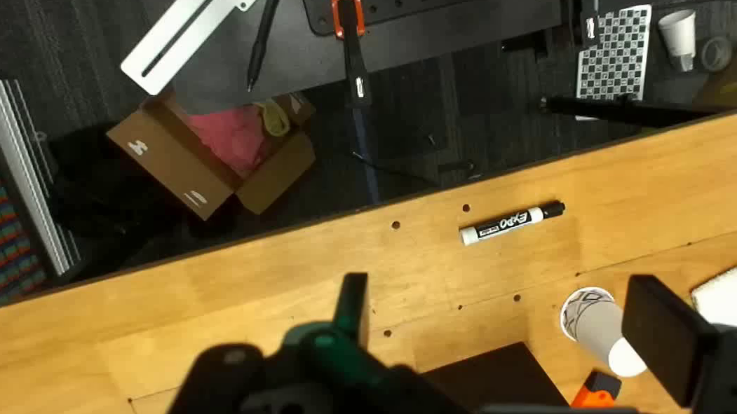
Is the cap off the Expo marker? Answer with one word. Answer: No
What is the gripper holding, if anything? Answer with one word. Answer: Nothing
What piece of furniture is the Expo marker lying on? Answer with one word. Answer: Table
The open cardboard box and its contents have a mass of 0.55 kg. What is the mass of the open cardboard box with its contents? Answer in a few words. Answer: 0.55 kg
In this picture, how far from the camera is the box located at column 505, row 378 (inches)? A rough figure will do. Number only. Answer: 22
